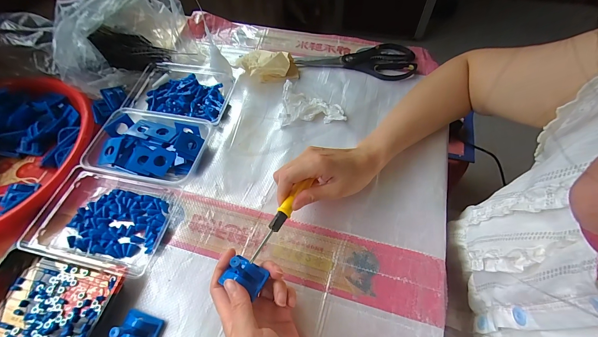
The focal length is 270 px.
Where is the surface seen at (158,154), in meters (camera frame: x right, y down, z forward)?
(-0.210, -0.021, 0.399)

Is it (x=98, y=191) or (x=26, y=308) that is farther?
(x=98, y=191)

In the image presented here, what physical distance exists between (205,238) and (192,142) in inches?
5.81

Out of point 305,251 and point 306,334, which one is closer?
point 306,334

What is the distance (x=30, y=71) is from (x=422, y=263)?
703 mm

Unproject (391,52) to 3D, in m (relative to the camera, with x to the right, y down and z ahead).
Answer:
(0.180, -0.225, 0.520)

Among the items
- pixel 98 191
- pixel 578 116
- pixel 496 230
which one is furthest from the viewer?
pixel 98 191

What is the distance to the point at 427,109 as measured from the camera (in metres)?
0.391

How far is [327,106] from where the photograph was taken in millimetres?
433

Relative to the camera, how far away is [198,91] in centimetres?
47.8

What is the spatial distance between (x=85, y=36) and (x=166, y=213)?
34.2 centimetres

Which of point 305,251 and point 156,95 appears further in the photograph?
point 156,95

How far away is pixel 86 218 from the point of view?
14.58 inches

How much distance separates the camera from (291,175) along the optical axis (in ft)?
1.004

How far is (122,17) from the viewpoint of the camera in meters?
0.518

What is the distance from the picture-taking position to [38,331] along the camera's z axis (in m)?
0.302

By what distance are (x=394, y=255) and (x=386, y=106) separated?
260 millimetres

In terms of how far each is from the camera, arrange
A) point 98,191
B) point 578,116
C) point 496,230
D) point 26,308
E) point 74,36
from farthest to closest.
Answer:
point 74,36 → point 98,191 → point 26,308 → point 496,230 → point 578,116

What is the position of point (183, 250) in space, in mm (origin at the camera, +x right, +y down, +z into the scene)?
(-150, 106, 347)

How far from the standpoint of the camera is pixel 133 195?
38.6 cm

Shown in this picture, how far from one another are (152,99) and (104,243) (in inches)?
9.87

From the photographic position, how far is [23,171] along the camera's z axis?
42.1cm

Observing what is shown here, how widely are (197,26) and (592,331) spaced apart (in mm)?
712
